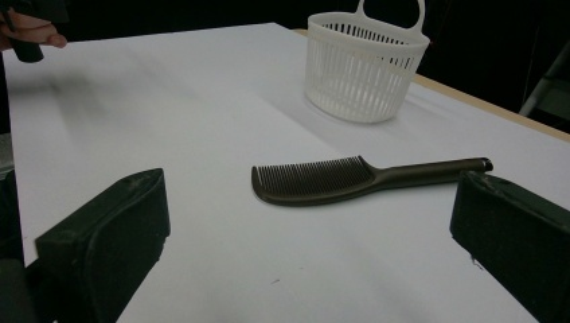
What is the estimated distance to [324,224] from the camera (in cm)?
22.1

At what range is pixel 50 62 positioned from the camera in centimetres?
41.9

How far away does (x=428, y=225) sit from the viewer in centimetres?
22.7

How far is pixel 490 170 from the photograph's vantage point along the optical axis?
0.866 feet

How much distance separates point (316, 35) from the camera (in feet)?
1.053

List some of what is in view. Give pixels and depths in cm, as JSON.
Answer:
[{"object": "comb", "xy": [350, 178], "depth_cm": 25.3}]

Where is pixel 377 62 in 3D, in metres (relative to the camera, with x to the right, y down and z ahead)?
(0.092, -0.098, 0.291)

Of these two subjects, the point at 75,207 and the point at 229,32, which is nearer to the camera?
the point at 75,207

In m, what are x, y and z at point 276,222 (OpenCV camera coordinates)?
(-0.006, 0.046, 0.219)

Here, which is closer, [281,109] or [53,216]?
[53,216]

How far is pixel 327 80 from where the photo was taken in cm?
33.0

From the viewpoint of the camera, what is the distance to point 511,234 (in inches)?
2.71

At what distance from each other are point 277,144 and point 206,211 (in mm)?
108

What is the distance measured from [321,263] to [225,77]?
1.043ft

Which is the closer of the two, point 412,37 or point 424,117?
point 412,37

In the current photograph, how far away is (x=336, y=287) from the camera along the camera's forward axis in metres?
0.181

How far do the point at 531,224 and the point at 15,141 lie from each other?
1.222 ft

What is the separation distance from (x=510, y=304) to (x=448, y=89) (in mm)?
413
